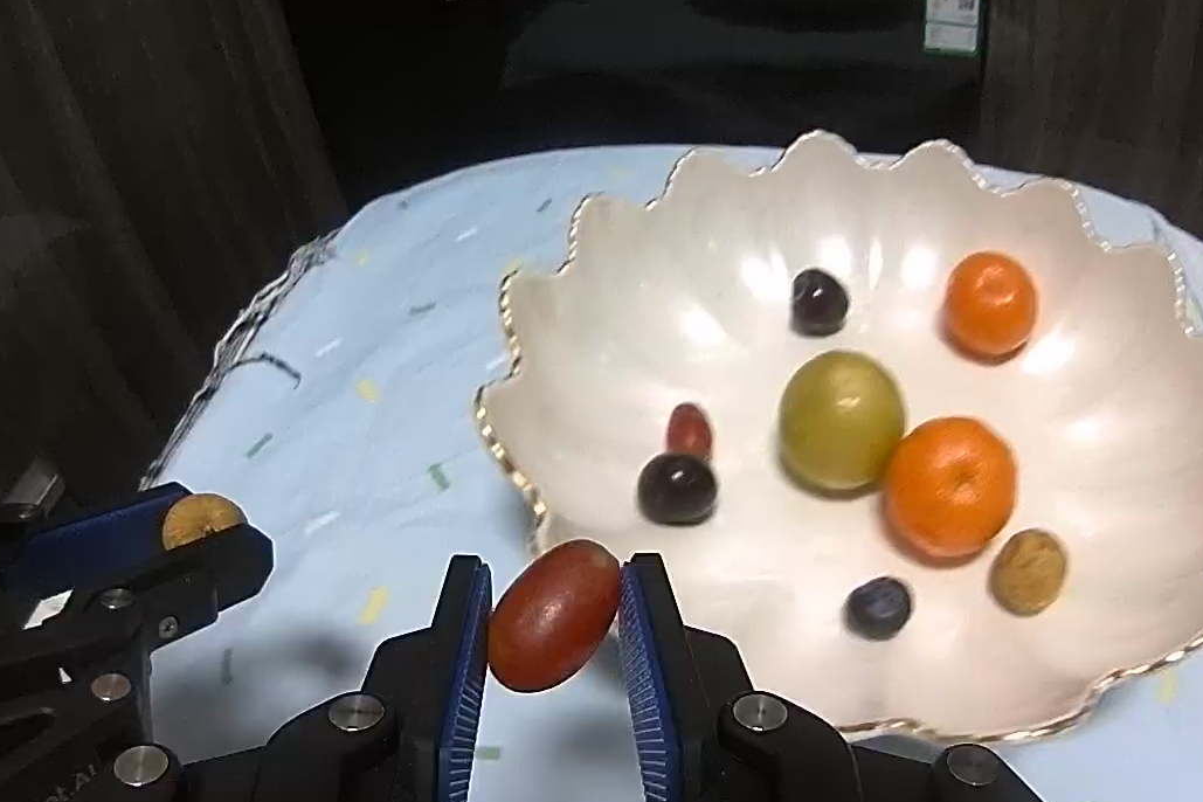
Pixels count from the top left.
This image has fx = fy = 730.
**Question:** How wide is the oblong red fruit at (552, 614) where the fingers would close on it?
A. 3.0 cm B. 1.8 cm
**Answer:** B

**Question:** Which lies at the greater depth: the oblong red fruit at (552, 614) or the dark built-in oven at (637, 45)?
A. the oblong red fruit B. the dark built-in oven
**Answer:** B

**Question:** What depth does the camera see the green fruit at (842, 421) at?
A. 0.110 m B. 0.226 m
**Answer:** B

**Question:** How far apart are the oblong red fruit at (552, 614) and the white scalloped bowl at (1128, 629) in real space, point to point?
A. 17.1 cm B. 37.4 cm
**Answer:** A

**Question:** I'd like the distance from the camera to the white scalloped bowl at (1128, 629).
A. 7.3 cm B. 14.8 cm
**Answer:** B

